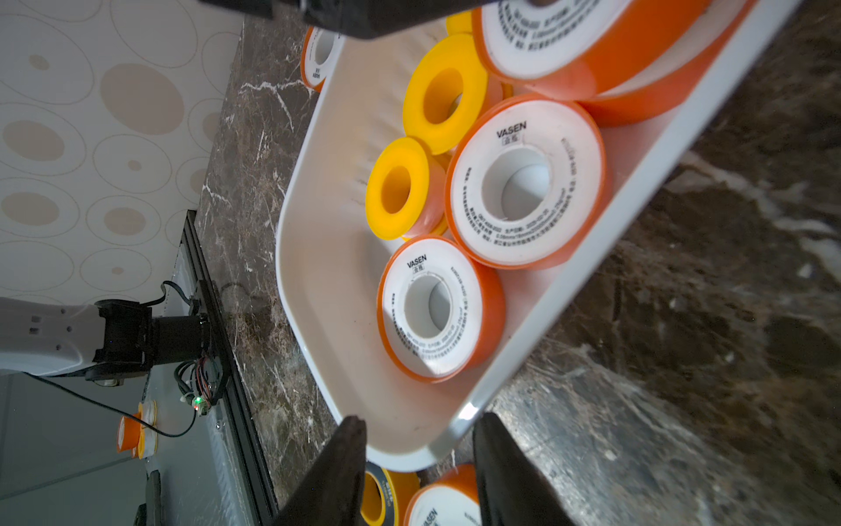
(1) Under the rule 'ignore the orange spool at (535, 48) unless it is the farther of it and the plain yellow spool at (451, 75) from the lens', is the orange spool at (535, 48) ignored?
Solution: yes
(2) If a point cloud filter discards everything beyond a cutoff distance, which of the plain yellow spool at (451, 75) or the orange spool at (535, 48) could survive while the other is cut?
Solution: the orange spool
